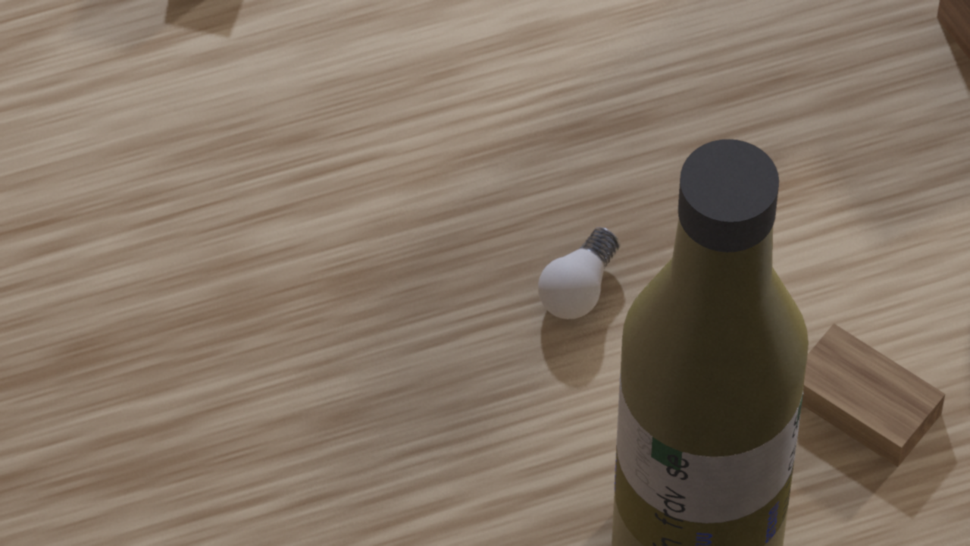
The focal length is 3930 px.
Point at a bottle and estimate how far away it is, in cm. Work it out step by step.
Position in the image: (711, 369)
Opposite edges: (622, 339), (807, 350)
Apparent size = sqrt((807 - 622)^2 + (350 - 339)^2) = 185 px
Actual size ≈ 5.9 cm
Depth = focal length * actual size / apparent size = 3930 * 5.9 / 185 = 125.3 cm
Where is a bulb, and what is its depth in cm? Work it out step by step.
Position in the image: (577, 276)
Opposite edges: (555, 259), (600, 282)
Apparent size = sqrt((600 - 555)^2 + (282 - 259)^2) = 51 px
Actual size ≈ 1.8 cm
Depth = focal length * actual size / apparent size = 3930 * 1.8 / 51 = 138.7 cm
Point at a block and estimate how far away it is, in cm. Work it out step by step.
Position in the image: (868, 395)
Opposite edges: (843, 432), (890, 359)
Apparent size = sqrt((890 - 843)^2 + (432 - 359)^2) = 87 px
Actual size ≈ 3.1 cm
Depth = focal length * actual size / apparent size = 3930 * 3.1 / 87 = 140.0 cm
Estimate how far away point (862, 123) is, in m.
1.476
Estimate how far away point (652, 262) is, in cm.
144.4
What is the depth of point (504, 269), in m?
1.442
